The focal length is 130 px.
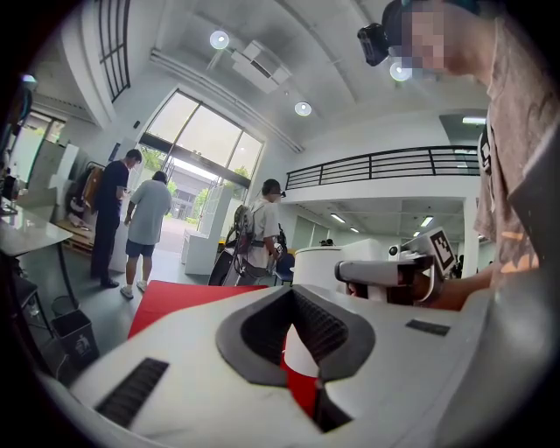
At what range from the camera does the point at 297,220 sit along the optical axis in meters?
5.248

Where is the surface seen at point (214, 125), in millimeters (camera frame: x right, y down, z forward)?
(-1940, -2629, 2865)

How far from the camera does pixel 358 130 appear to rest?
2996mm

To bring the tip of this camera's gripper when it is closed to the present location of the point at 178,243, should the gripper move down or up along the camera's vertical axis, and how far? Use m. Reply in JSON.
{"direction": "down", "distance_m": 0.483}

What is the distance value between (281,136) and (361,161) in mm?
2646

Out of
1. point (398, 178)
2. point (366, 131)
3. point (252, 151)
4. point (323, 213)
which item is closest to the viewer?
point (398, 178)

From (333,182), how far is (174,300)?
355.7cm

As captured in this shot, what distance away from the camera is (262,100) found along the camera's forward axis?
3125mm

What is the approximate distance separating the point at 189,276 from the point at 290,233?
3.558 m

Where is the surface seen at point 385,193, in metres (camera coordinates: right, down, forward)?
(1.948, -0.554, 2.212)

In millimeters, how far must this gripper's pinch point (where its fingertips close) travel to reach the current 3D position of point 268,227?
1101

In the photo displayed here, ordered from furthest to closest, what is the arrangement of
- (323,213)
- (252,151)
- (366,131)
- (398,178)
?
(323,213) > (252,151) > (366,131) > (398,178)

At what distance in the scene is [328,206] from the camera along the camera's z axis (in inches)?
165.50

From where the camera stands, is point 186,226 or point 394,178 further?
point 186,226

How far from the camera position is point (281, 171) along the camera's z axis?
431.2cm

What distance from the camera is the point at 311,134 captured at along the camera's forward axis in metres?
4.161

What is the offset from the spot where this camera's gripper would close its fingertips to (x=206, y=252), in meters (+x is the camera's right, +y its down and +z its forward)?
(-1.426, 0.494, 2.019)

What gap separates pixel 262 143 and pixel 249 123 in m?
0.765

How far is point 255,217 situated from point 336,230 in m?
6.552

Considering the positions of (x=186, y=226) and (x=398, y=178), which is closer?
(x=398, y=178)

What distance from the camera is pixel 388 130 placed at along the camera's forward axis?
7.878 feet

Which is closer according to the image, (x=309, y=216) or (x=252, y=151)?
(x=252, y=151)

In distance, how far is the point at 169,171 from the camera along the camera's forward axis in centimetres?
242.6

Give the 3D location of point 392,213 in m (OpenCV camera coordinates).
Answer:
(2.758, -0.232, 2.890)

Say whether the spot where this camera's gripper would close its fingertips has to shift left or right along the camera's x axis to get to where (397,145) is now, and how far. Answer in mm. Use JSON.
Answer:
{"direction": "right", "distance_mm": 2524}

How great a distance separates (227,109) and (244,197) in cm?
250.5

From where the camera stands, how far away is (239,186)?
11.801ft
